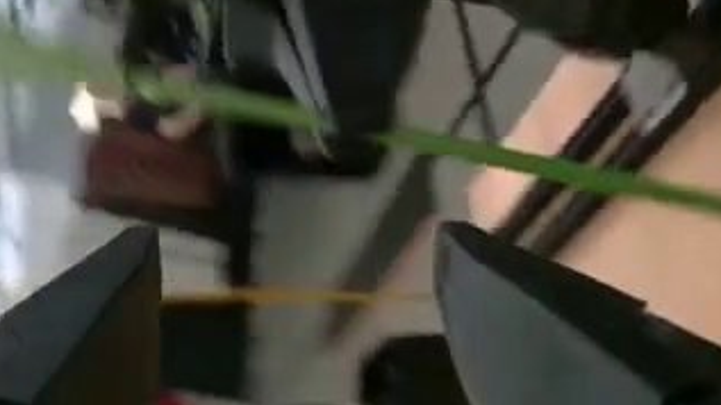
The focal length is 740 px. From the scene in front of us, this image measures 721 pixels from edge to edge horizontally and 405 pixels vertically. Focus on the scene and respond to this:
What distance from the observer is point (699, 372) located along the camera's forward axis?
0.228 ft

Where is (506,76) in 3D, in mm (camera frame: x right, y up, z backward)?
(546, 491, -2932)

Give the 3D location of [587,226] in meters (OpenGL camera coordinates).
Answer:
(0.208, -0.020, -0.737)

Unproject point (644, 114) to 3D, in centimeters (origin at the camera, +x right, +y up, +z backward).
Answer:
(22.8, 7.4, -64.3)

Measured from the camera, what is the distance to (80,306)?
0.075 m

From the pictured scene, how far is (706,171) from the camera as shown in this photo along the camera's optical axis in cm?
59.9

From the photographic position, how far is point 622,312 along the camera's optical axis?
81mm

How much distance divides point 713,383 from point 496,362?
30 mm

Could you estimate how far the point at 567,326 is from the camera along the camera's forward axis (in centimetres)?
7.8

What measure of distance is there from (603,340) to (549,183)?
71.3 cm

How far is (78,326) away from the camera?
0.230 feet

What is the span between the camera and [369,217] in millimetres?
4319

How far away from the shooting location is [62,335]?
68 mm

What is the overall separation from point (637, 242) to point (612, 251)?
0.113 ft

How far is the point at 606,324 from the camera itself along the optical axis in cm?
7.8

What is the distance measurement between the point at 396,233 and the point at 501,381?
3.732 metres
